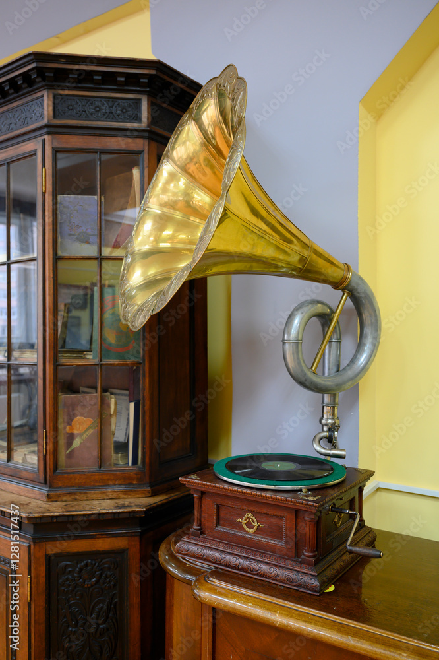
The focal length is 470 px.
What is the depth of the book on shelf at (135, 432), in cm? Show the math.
Opposite edges: (134, 400), (133, 465)
Physical span ≈ 22.0 cm
Span in the image = √((134 − 133)² + (465 − 400)²) = 65 px
Depth = focal length × physical span / span in the image = 470 × 22.0 / 65 = 159.1 cm
